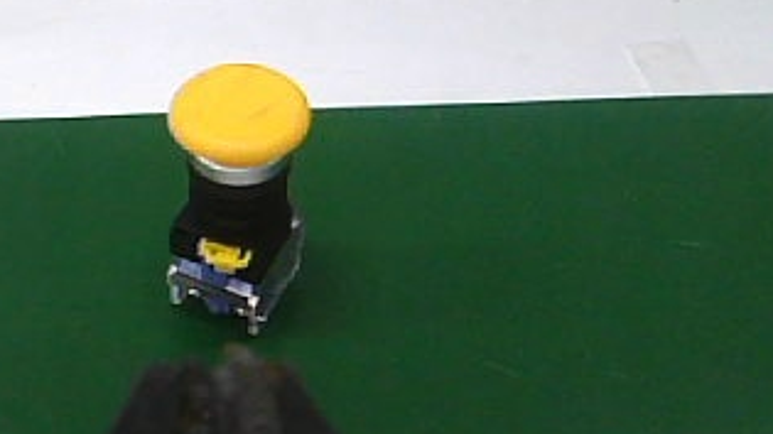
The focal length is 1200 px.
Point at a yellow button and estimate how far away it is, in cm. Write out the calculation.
Pixel: (239, 116)
Edges: (170, 116), (310, 116)
Apparent size = 310 - 170 = 140 px
Real size ~ 3.7 cm
Depth = focal length * real size / apparent size = 1200 * 3.7 / 140 = 31.7 cm
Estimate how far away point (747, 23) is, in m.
0.58
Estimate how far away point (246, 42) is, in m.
0.57
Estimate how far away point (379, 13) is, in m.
0.59
